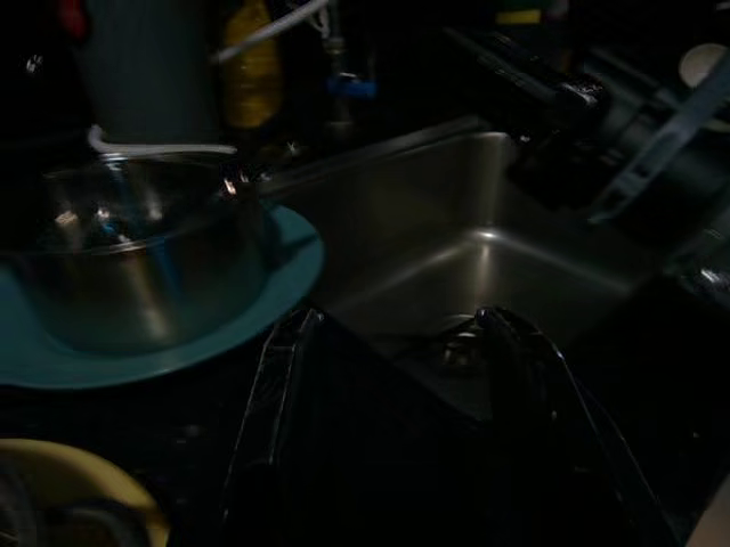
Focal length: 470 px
Operator: Which is nearest the camera out of the spot at pixel <329, 168> and the spot at pixel <248, 230>?
Robot: Going with the spot at pixel <248, 230>.
Operator: Which is closest to the camera between the spot at pixel <671, 114> and the spot at pixel <134, 280>?
Robot: Pretty sure it's the spot at pixel <671, 114>.
Operator: I'd like the distance from the camera to the spot at pixel <169, 303>. A rough figure will do.
Robot: Roughly 248mm from the viewpoint.
Operator: Hey, which is nearer the camera, the spot at pixel <625, 169> or the spot at pixel <169, 317>?
Robot: The spot at pixel <625, 169> is in front.
Operator: Distance, the spot at pixel <134, 280> to the spot at pixel <248, 230>? A rough figure will do.
Robot: 71mm
